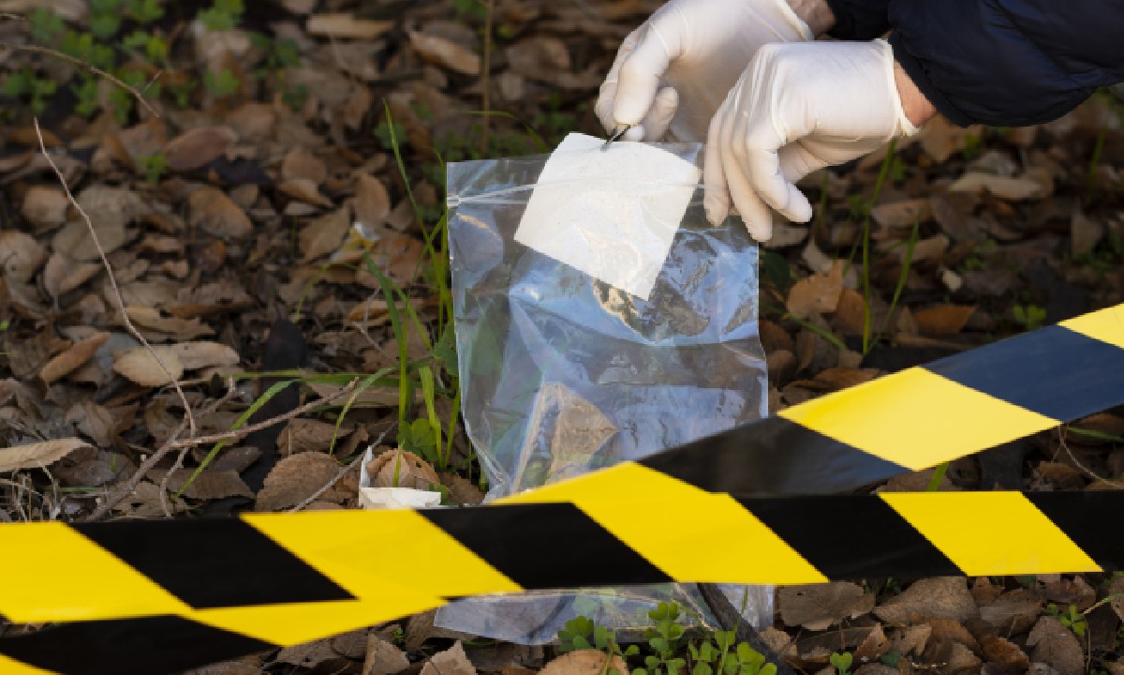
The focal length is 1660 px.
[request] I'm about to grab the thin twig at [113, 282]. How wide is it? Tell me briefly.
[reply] I'd put it at 0.3 centimetres.
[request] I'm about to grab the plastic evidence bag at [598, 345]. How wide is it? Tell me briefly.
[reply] About 17.6 centimetres across.
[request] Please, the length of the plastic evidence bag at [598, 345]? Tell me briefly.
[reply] Around 28.1 centimetres long.
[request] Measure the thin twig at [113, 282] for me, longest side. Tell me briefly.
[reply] 19.9 centimetres end to end.
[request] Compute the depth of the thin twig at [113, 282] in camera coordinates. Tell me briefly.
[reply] Approximately 95.3 centimetres.
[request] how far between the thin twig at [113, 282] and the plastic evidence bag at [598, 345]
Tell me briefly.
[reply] Around 28.1 centimetres, point to point.
